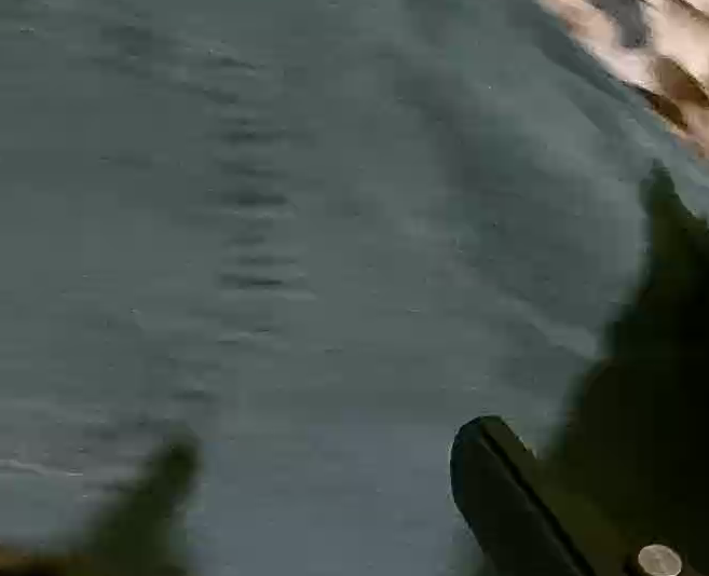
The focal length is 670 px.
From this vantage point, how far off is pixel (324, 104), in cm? 20.5
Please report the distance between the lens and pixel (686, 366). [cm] 24.7
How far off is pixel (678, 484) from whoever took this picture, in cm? 23.8
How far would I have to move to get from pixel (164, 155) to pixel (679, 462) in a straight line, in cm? 22.6
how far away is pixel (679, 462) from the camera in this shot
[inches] 9.4
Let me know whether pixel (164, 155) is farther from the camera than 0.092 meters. Yes
